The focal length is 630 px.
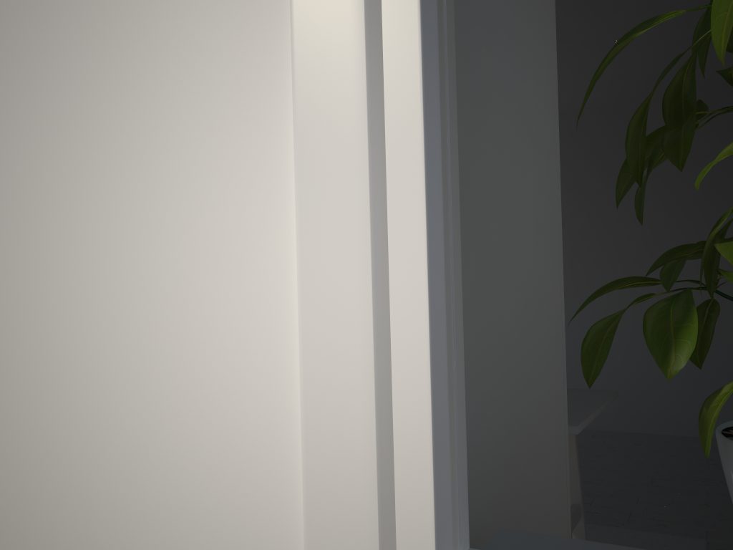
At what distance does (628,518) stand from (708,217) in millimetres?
2652

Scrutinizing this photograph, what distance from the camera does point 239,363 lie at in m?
0.33

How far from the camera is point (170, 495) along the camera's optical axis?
0.35 meters

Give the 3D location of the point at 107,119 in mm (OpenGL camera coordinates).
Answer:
(-154, 107, -377)

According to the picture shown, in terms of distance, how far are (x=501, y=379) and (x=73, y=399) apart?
1.39 feet

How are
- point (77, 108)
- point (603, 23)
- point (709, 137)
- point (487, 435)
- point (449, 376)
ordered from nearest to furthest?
point (449, 376), point (77, 108), point (487, 435), point (603, 23), point (709, 137)

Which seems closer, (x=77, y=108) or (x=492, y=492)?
(x=77, y=108)

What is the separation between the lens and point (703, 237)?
4.66 m

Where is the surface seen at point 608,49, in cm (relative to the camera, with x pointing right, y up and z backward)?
(149, 154, -391)

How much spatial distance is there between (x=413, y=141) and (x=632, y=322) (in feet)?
16.6

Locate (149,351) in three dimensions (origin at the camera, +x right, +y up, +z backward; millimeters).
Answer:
(-123, -30, -360)

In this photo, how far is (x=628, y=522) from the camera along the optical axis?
9.60 feet

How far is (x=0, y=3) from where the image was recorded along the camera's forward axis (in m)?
0.43

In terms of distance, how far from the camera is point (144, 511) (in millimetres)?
363

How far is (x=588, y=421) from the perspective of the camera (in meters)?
1.98

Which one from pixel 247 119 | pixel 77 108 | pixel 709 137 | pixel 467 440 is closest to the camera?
pixel 247 119

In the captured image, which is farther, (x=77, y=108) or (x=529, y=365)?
(x=529, y=365)

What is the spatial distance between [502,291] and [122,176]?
429mm

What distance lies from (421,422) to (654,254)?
5.06m

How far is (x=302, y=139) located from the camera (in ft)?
0.98

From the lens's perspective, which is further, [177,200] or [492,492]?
[492,492]

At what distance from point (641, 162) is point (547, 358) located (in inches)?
18.4

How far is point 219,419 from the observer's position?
33cm
